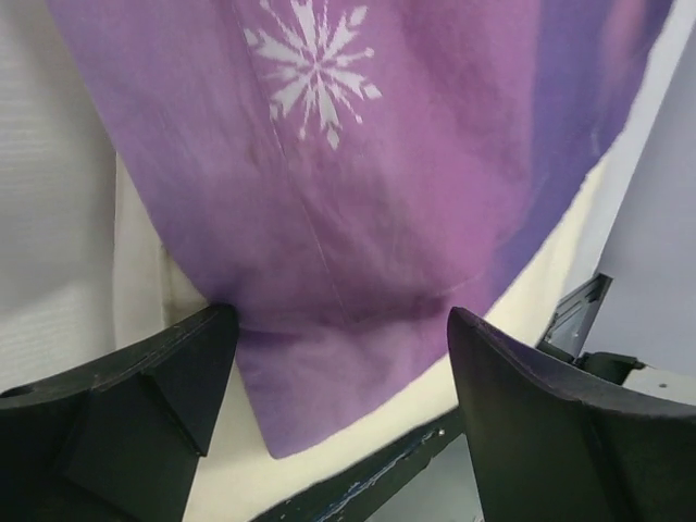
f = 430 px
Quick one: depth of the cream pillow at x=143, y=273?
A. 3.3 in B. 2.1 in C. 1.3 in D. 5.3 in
D. 5.3 in
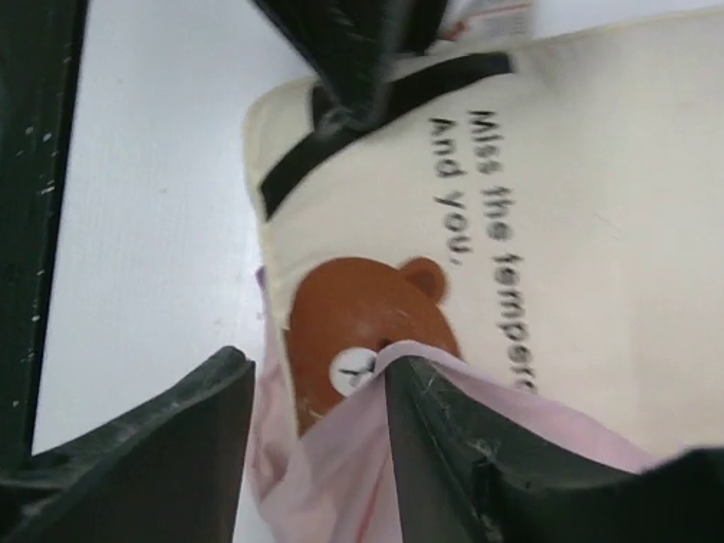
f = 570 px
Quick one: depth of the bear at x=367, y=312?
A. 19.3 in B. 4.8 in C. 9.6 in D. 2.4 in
C. 9.6 in
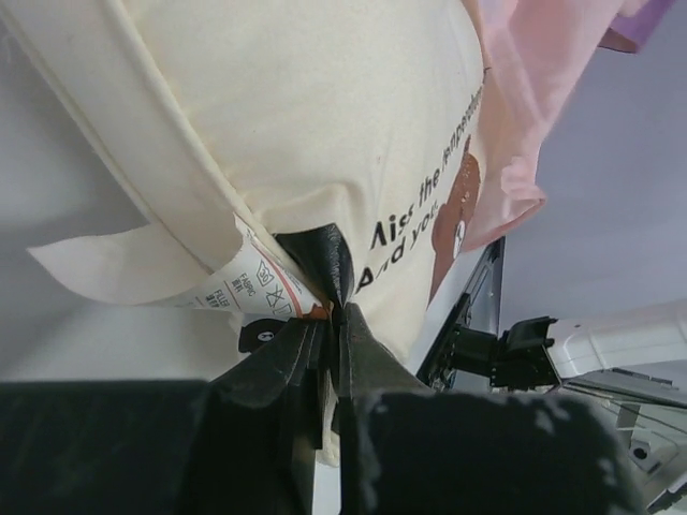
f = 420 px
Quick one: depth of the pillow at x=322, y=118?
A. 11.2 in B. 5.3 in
B. 5.3 in
